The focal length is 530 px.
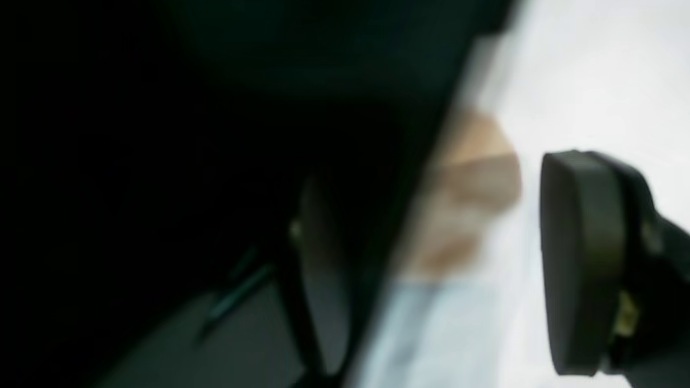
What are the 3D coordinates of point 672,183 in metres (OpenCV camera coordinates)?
(0.092, -0.003, 0.135)

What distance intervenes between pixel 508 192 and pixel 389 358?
52 millimetres

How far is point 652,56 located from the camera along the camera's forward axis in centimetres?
13.4

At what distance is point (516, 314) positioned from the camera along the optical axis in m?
0.13

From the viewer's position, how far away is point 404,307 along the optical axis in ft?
0.43

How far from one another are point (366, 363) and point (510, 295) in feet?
0.13

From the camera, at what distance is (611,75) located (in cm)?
13.4

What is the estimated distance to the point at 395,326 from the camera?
0.13 metres

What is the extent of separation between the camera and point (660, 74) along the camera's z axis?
134 millimetres

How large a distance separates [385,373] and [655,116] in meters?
0.10

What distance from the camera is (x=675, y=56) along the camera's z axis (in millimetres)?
134

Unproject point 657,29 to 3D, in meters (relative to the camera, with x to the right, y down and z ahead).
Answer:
(0.086, -0.046, 0.133)

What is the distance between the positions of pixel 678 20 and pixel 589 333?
103mm

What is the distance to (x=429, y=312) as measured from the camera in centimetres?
13.0

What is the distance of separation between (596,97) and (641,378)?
0.08 meters

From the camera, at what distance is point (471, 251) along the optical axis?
0.13 meters

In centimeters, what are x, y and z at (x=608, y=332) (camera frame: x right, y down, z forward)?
(4.4, 2.3, 8.0)
